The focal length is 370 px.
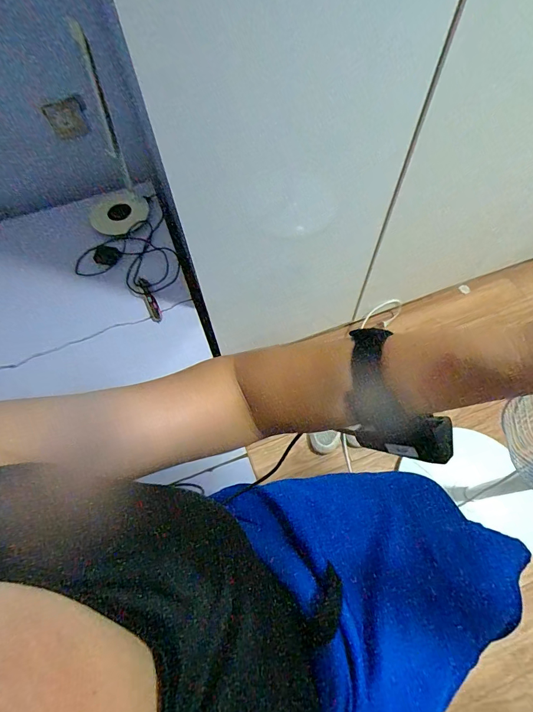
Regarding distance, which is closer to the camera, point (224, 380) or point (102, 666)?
point (102, 666)

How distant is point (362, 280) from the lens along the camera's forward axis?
40.68 inches

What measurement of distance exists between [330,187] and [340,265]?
24.9cm

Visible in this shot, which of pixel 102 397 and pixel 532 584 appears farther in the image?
pixel 532 584

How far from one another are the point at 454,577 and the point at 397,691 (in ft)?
0.552

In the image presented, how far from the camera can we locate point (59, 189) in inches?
39.60

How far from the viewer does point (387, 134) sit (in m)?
0.654

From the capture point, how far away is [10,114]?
0.805 metres

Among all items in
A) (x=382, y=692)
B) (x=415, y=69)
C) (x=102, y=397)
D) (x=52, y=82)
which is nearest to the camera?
(x=102, y=397)

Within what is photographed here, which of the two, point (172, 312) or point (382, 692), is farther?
point (172, 312)

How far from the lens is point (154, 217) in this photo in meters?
0.984

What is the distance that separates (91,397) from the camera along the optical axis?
10.82 inches

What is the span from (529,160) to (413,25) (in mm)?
589

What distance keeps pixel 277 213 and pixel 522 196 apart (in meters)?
0.674

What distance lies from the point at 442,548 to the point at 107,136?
1.065 metres

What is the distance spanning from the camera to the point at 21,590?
0.177 meters

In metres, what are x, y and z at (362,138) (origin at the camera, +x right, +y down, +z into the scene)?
(0.172, -0.388, 0.657)

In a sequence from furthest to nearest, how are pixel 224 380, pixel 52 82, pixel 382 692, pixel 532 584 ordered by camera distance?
pixel 532 584, pixel 52 82, pixel 382 692, pixel 224 380

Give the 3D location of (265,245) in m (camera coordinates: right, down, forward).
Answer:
(-0.002, -0.294, 0.977)

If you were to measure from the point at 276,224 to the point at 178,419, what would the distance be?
2.334ft

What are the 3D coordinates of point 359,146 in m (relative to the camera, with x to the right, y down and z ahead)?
(0.170, -0.383, 0.674)

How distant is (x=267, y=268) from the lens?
1.034 m

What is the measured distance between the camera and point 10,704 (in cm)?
15.0
